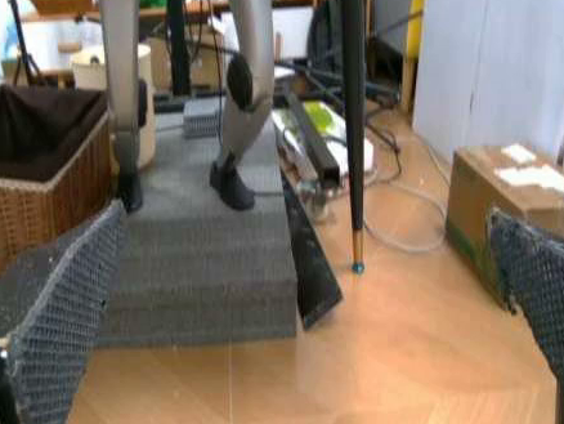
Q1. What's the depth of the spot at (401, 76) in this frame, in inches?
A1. About 88.3 in.

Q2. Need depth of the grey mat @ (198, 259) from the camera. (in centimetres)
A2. 97.9 cm, roughly.

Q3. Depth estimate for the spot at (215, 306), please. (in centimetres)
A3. About 92.3 cm.

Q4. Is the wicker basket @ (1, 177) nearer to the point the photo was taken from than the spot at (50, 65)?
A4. Yes

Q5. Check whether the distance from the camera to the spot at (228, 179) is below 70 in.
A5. Yes

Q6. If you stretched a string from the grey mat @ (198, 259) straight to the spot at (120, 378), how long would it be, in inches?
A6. That's roughly 10.2 in.

